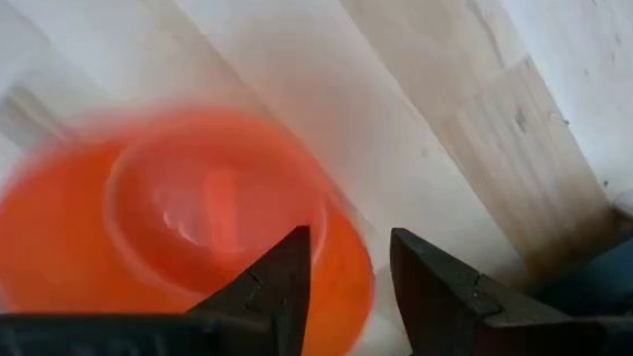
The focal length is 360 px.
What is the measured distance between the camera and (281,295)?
0.066 metres

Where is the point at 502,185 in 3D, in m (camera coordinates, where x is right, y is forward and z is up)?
(0.074, 0.142, -0.003)

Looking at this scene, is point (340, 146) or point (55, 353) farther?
point (340, 146)

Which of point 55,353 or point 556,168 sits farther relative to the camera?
point 556,168

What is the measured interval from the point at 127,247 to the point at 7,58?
0.077m

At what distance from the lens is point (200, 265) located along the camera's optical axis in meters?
0.141

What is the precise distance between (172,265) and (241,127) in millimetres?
61

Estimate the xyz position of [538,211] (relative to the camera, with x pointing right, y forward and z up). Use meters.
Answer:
(0.092, 0.147, -0.014)

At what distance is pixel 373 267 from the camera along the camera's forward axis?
6.20 inches

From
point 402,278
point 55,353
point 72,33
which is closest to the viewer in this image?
point 55,353

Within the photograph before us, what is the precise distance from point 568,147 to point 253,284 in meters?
0.131

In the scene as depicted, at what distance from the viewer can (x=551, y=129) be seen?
0.435 feet

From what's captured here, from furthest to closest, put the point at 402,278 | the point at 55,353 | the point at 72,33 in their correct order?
the point at 72,33 → the point at 402,278 → the point at 55,353

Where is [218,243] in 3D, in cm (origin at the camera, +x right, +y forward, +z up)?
(-3.8, 14.0, -2.6)

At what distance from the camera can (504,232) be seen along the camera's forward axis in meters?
0.150

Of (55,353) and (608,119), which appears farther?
(608,119)

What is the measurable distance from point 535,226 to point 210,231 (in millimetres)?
134

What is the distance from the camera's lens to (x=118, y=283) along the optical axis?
136mm

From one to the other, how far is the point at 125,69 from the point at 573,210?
0.595 feet

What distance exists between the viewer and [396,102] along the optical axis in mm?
129

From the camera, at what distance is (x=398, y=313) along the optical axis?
16.9 cm

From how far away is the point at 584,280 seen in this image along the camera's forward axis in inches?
5.33

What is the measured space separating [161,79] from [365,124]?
2.90 inches
